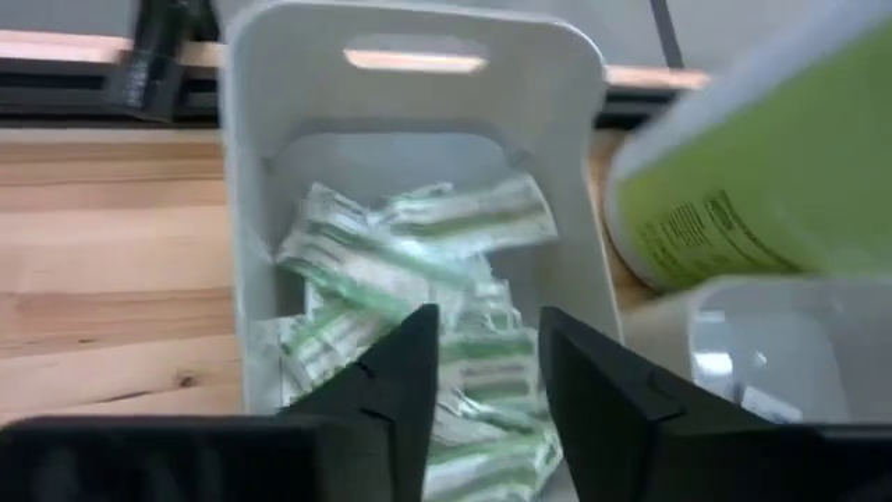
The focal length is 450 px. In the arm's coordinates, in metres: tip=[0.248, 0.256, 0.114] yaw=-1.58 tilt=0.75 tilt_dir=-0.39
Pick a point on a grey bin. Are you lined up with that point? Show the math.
Grey bin: at (377, 133)
Where the gripper would land if lowered straight down: (396, 369)
Error right in the picture: about -0.017 m
Error up in the picture: about 0.111 m
Picture right, in the arm's axes = (cos(yaw), sin(yaw)) = (cos(-1.58), sin(-1.58)) = (-0.009, -1.000)
Picture up, in the arm's axes = (-sin(yaw), cos(yaw)) = (1.000, -0.009)
Move = error right * picture right + error up * picture up = -0.017 * (-0.009, -1.000) + 0.111 * (1.000, -0.009) = (0.111, 0.016) m
Target = tip + move = (0.248, 0.256) + (0.111, 0.016) = (0.359, 0.272) m
Distance to move = sqrt(0.111^2 + 0.016^2) = 0.112 m
Lined up (within 0.02 m)? 0.112 >= 0.02, so no
